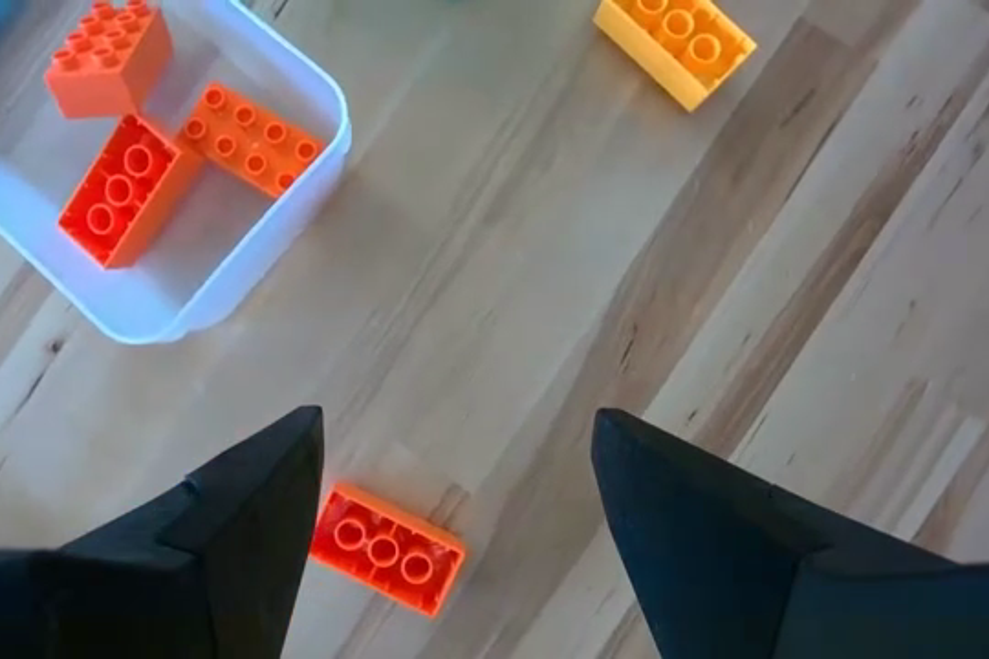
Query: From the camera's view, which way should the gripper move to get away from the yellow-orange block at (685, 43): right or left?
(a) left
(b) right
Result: (a) left
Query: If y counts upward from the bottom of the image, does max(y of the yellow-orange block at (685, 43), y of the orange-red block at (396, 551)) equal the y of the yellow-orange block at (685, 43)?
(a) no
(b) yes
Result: (b) yes
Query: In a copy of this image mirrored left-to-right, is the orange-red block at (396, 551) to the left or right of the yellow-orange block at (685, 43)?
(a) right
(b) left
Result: (a) right
